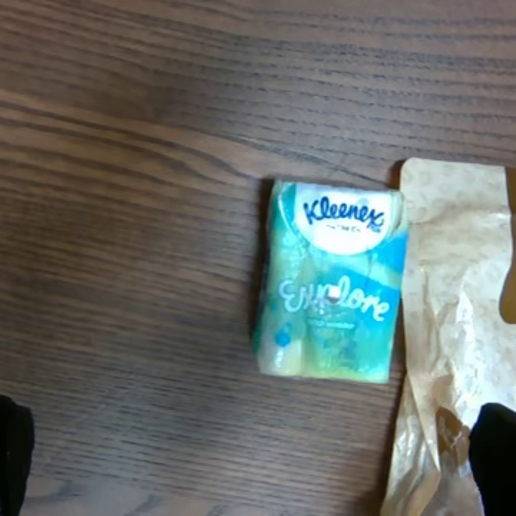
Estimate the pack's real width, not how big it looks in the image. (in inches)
Something like 2.0 in.
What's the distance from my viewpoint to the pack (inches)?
6.8 in, roughly.
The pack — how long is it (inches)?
2.8 in end to end.
